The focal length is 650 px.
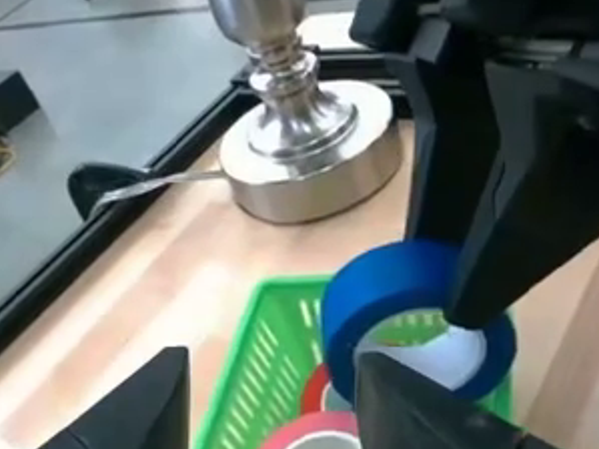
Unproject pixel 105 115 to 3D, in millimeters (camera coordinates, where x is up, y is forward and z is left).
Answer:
(535, 3116, 956)

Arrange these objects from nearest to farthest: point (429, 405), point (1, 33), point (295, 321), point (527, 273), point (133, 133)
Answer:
point (429, 405)
point (527, 273)
point (295, 321)
point (133, 133)
point (1, 33)

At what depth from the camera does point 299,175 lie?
1.400 ft

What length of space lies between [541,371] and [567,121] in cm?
17.3

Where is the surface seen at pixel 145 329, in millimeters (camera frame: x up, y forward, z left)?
(-67, 399, 98)

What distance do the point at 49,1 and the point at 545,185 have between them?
526.3 centimetres

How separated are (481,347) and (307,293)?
0.125 metres

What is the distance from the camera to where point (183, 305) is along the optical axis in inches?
16.05

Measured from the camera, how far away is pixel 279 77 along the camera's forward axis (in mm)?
427

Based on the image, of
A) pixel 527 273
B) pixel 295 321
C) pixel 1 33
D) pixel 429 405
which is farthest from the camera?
pixel 1 33

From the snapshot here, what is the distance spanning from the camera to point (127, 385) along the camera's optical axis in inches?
3.44

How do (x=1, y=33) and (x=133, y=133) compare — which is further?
(x=1, y=33)

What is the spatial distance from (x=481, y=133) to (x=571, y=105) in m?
0.051

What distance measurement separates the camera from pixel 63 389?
0.376 m

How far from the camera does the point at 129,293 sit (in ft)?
1.411

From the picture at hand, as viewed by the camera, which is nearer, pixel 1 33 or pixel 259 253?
pixel 259 253

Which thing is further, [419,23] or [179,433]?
[419,23]

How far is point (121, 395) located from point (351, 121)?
377 millimetres

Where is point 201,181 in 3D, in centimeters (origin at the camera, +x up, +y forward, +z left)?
(3.4, 51.5, 8.0)

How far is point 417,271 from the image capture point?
20.3 centimetres

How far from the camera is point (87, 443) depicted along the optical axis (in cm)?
6.8

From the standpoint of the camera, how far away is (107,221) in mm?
478

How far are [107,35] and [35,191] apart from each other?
5.683 ft
